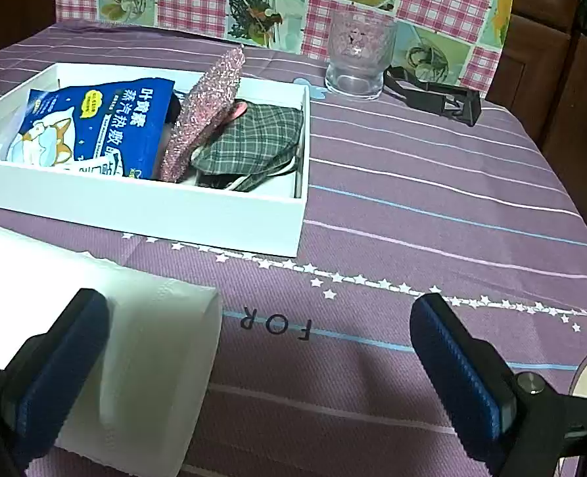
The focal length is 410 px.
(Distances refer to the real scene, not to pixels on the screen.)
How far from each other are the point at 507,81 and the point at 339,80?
0.296 m

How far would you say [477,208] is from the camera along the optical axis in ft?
0.999

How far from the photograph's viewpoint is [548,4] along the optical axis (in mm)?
434

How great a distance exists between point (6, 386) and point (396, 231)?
0.800 ft

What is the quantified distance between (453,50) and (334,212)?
0.393m

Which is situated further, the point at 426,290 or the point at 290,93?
the point at 290,93

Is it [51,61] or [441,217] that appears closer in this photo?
[441,217]

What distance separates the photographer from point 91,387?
4.07 inches

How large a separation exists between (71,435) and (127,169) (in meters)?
0.164

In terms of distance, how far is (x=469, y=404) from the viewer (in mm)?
77

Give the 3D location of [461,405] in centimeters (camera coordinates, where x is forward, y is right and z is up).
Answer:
(8.0, 3.8, -3.8)

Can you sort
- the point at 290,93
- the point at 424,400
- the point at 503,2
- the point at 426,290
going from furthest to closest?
the point at 503,2 > the point at 290,93 > the point at 426,290 > the point at 424,400

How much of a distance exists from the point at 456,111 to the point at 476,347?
0.426 metres

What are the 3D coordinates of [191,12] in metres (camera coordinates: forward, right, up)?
(0.549, -0.157, 0.353)

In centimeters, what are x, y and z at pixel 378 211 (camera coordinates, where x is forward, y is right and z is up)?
(28.2, 6.0, 1.9)

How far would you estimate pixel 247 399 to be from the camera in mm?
164

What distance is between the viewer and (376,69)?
0.428 m

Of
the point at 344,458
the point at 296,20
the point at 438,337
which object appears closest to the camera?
the point at 438,337

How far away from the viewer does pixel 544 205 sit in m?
0.325

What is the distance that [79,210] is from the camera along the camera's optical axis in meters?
0.218

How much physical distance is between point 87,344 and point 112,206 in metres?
0.136

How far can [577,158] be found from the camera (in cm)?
55.3

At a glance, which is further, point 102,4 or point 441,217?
point 102,4
